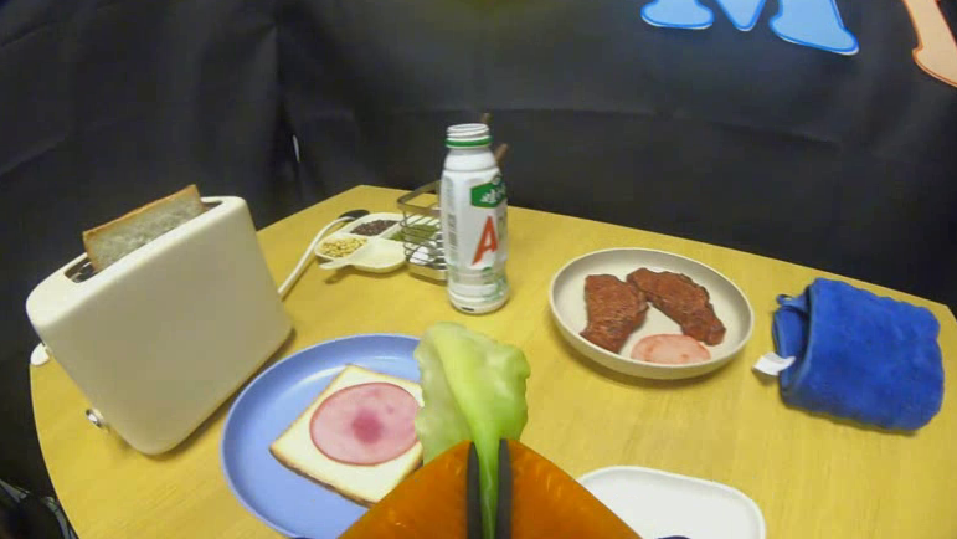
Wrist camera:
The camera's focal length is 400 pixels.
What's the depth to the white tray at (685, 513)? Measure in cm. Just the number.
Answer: 18
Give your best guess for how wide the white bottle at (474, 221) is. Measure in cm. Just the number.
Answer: 6
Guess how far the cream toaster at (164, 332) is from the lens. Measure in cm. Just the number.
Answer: 22
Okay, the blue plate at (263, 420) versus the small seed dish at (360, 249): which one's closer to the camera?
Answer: blue plate
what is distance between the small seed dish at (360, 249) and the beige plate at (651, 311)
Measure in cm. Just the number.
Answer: 37
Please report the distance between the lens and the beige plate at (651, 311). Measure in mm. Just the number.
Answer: 381
